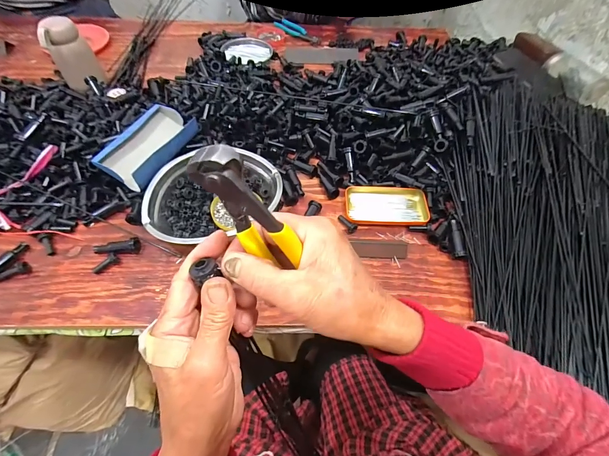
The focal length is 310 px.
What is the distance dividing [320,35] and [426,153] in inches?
23.96

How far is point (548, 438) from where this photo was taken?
0.738ft

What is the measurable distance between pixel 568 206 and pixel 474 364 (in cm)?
45.0

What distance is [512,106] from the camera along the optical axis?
0.635m

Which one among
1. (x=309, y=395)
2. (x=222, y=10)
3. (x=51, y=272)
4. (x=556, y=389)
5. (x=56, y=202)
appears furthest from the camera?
(x=222, y=10)

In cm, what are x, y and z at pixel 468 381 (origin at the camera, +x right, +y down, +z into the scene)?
(11.8, 11.1, 22.4)

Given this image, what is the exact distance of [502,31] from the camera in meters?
1.079

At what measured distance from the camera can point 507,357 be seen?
236 mm

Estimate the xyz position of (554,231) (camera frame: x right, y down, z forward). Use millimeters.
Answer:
(399, 6, 496)

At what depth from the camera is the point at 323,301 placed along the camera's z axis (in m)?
0.195

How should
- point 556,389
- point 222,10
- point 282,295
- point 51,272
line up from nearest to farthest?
point 282,295, point 556,389, point 51,272, point 222,10

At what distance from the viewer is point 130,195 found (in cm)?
54.9

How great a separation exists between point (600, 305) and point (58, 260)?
0.822m

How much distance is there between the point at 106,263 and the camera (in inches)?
19.18

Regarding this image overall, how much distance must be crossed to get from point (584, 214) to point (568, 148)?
13.2 centimetres

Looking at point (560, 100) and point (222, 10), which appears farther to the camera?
point (222, 10)

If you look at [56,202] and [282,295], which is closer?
[282,295]

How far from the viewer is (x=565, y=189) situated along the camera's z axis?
1.723 feet

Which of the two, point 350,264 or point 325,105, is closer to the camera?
point 350,264

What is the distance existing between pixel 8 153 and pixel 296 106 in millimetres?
536

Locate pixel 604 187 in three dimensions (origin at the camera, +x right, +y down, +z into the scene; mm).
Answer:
(508, -68, 527)

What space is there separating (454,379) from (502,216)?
1.284 feet

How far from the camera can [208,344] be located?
203mm
